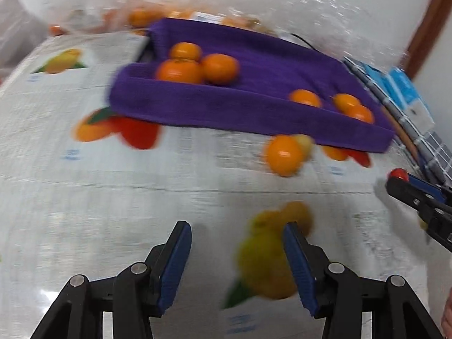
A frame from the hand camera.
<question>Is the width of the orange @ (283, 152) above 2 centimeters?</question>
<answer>yes</answer>
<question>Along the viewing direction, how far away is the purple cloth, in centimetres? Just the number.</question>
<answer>30.6</answer>
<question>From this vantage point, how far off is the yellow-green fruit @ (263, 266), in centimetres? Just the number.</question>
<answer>12.8</answer>
